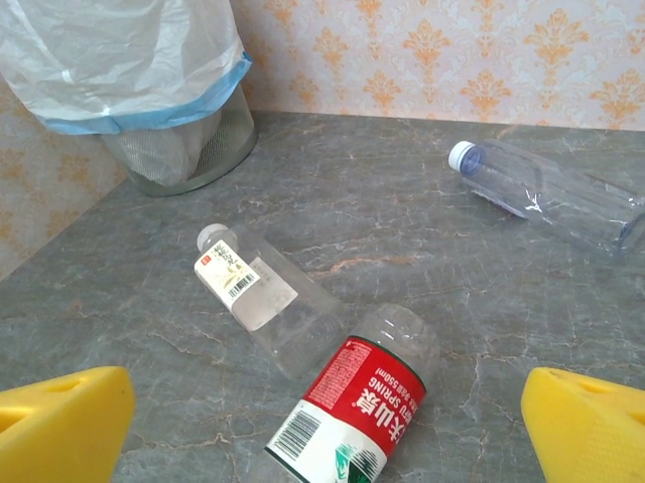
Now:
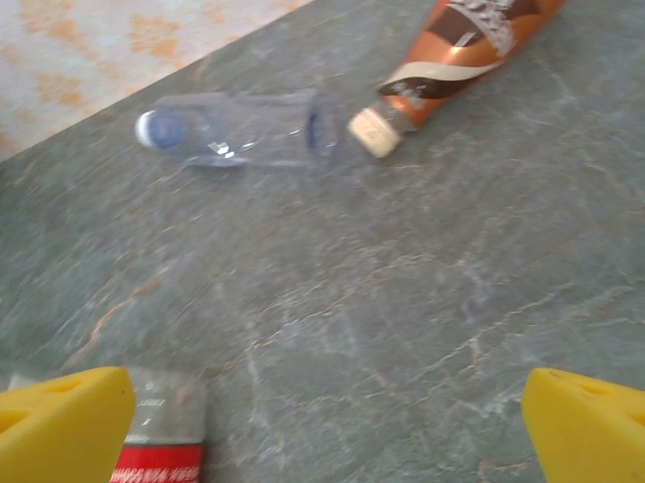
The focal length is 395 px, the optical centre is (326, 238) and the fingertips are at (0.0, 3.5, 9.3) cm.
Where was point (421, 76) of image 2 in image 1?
out of view
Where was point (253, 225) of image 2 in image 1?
[517, 268]
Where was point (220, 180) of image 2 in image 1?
[496, 219]
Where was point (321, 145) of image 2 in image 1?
[624, 243]
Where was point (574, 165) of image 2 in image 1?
out of view
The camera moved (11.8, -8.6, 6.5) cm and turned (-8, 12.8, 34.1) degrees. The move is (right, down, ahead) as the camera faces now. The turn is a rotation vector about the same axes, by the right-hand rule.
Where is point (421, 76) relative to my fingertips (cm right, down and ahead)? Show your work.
Match in image 1: out of view, so can't triangulate
Estimated depth ≈ 23.6 cm
Right of the camera = (x − centre x) × depth ÷ focal length = (421 − 326) × 23.6 ÷ 395 = 5.7 cm
Down from the camera = (y − centre y) × depth ÷ focal length = (76 − 238) × 23.6 ÷ 395 = -9.7 cm
Offset = (right, down, depth) − fingertips = (5.7, -9.7, 23.6) − (0.0, 3.5, 9.3) = (5.7, -13.2, 14.3) cm
Is that point where the fingertips would close? no
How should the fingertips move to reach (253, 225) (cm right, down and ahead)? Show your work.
Match in image 1: (517, 268)
Lens distortion: small
Corrected for the turn = (517, 268) rotated by (8, -12.8, -34.1) degrees = (394, 134)
Disparity in x = 394 − 253 = 141 px
Pixels from centre = 394 − 326 = 68 px
Depth = (focal length × move right − pixels from centre × move ahead) ÷ disparity = (395 × 11.8 − 68 × 6.5) ÷ 141 = (4661 − 442) ÷ 141 = 4219 ÷ 141 = 29.9 cm
Right of the camera = (x − centre x) × depth ÷ focal length = (253 − 326) × 29.9 ÷ 395 = -5.5 cm
Down from the camera = (y − centre y) × depth ÷ focal length = (225 − 238) × 29.9 ÷ 395 = -1.0 cm
Offset = (right, down, depth) − fingertips = (-5.5, -1.0, 29.9) − (0.0, 3.5, 9.3) = (-5.5, -4.5, 20.6) cm
Is that point where the fingertips would close? no
